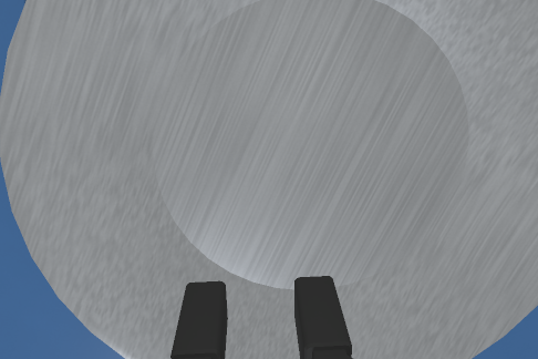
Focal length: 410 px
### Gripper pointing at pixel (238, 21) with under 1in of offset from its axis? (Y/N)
N

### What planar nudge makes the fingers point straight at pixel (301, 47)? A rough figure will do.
Needs 1in right and 2in up to point at pixel (301, 47).

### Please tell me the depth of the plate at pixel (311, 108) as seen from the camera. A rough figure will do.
It's about 6in away.

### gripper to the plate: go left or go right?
right

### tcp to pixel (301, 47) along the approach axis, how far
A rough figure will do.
Estimated 2in.

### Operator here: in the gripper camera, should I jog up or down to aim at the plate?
The answer is up.

